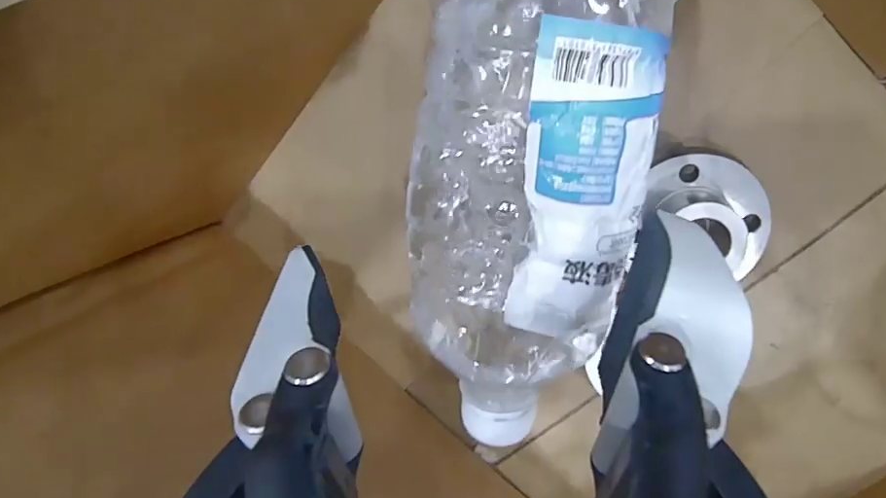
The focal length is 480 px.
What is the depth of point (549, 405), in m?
0.219
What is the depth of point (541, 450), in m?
0.226
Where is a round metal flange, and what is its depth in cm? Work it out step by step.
Pixel: (708, 189)
Opposite edges: (663, 161), (766, 244)
Apparent size = sqrt((766 - 663)^2 + (244 - 161)^2) = 132 px
True size ≈ 4.8 cm
Depth = focal length * true size / apparent size = 480 * 4.8 / 132 = 17.5 cm
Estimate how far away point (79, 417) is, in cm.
12.5
